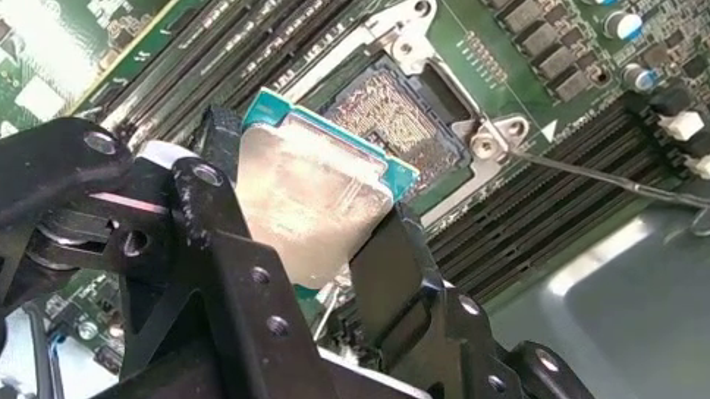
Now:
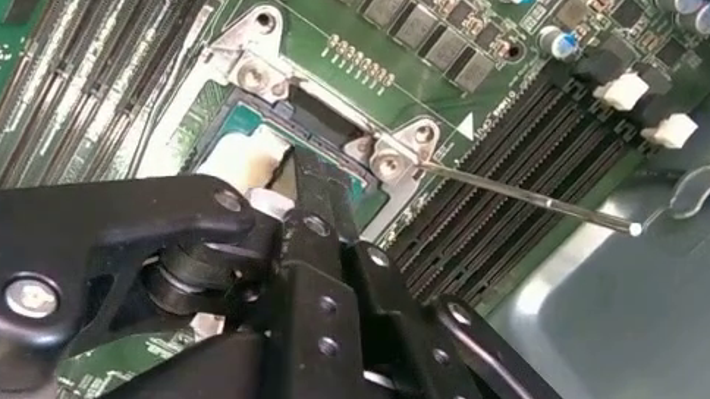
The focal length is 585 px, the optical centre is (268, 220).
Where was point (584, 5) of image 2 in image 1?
[665, 53]
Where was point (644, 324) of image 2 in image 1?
[661, 311]
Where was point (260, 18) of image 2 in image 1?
[418, 3]
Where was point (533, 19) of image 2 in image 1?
[624, 55]
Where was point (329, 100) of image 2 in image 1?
[452, 83]
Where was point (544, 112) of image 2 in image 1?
[612, 131]
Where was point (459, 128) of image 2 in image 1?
[543, 130]
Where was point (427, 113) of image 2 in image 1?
[523, 112]
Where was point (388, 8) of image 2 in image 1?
[523, 19]
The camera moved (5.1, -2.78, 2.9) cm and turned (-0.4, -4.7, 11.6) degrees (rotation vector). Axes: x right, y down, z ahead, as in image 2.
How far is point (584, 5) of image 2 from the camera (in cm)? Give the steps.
Same point in image 1: (665, 53)
Lens distortion: small
With the camera's turn undone = (665, 53) rotated by (0.4, 4.7, -11.6) degrees = (694, -48)
Parallax in x = 694 - 584 = 110 px
Pixels from centre = 694 - 268 = 426 px
Depth = (focal length * move right - pixels from centre * move ahead) / parallax = (585 * 5.1 - 426 * 2.9) / 110 = (2983.5 - 1235.4) / 110 = 1748.1 / 110 = 15.9 cm
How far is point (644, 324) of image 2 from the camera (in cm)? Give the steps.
Same point in image 1: (661, 311)
Lens distortion: small
With the camera's turn undone = (661, 311) rotated by (0.4, 4.7, -11.6) degrees = (745, 222)
Parallax in y = 222 - 324 = -102 px
Pixels from centre = 222 - 220 = 2 px
Depth = (focal length * move down - pixels from centre * move ahead) / parallax = (585 * (-2.78) - 2 * 2.9) / (-102) = (-1626.3 - 5.8) / (-102) = -1632.1 / (-102) = 16.0 cm
